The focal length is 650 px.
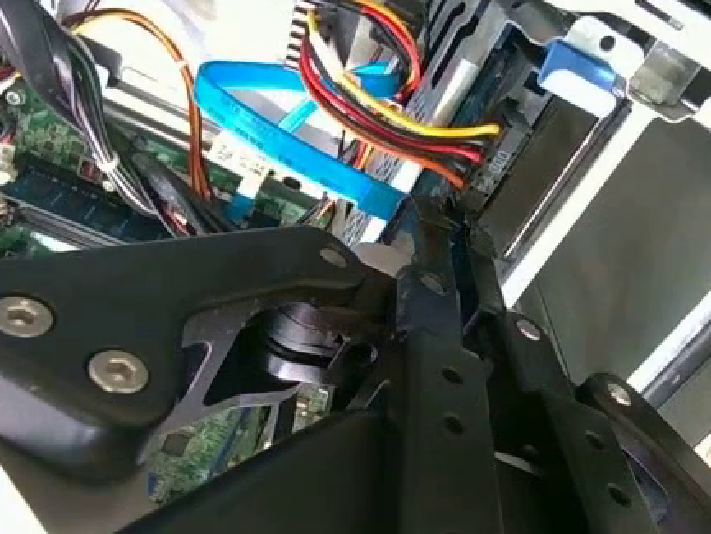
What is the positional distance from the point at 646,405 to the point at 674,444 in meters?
0.01

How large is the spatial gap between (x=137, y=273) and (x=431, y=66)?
136 millimetres

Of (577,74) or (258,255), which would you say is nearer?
(258,255)

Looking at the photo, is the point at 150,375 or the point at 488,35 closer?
the point at 150,375

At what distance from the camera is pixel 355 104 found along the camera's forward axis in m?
0.15

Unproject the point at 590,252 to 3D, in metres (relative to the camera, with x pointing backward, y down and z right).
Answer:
(-0.262, -0.006, 0.096)

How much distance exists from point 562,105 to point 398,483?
0.350ft

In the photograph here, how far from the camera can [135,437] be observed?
0.07m

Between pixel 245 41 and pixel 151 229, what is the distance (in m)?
0.10

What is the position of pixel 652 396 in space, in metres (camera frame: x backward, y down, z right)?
(-0.168, 0.035, 0.079)

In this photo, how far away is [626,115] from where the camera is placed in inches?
5.72

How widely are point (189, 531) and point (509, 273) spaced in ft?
0.41

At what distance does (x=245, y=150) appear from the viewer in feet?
0.85

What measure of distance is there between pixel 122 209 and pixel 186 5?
0.10 meters

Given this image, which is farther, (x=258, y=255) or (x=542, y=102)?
(x=542, y=102)

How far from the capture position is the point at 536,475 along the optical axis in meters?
0.09

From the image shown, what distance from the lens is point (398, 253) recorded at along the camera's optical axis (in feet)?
0.42

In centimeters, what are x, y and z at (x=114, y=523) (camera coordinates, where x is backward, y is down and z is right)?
(-6.6, 2.6, -2.4)

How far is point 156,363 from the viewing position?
0.245 ft

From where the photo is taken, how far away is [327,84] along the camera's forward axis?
6.12 inches

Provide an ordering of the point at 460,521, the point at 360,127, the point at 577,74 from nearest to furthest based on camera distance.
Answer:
1. the point at 460,521
2. the point at 577,74
3. the point at 360,127

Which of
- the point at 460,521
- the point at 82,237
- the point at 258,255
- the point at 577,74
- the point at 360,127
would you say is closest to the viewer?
the point at 460,521

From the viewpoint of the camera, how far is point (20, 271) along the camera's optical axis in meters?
0.08
